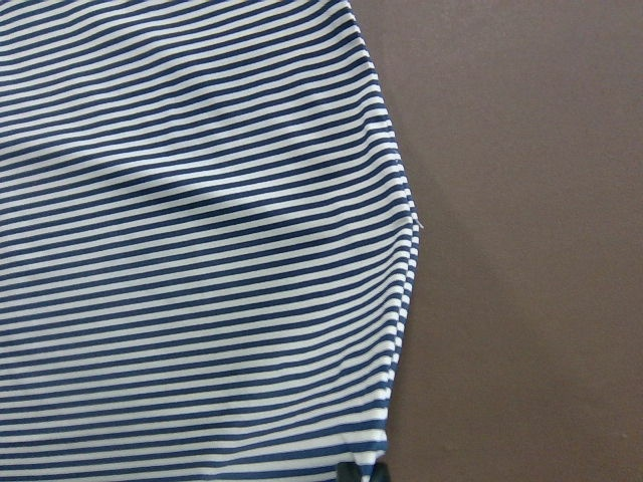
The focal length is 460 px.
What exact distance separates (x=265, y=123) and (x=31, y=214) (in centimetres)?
14.3

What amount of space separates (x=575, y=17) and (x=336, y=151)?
12.7 centimetres

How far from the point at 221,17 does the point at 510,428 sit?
0.831 feet

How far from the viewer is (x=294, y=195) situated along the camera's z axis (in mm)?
235

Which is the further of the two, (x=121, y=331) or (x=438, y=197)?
(x=121, y=331)

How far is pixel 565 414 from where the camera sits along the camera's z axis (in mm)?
207

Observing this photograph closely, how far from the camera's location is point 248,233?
23.6 centimetres

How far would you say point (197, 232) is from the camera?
0.793ft

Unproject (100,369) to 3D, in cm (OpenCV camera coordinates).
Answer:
(-11.7, 6.8, 24.4)

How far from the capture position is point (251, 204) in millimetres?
236

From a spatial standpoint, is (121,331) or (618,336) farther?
(121,331)

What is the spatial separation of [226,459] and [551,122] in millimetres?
218

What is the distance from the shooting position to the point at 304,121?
23.9cm

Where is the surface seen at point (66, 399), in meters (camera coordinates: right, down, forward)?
(-0.135, 0.084, 0.244)

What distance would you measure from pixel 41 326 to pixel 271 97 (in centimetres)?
17.6

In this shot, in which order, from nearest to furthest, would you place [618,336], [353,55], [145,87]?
1. [618,336]
2. [353,55]
3. [145,87]

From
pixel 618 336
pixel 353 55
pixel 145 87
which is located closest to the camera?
pixel 618 336

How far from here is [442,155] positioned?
22.4 cm

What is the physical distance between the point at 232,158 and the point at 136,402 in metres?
0.135

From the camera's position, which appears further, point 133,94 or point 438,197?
point 133,94

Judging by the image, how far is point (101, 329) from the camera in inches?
9.69

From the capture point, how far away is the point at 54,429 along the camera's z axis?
9.49 inches

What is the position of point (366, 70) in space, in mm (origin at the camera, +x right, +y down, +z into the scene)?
(22, -85, 233)
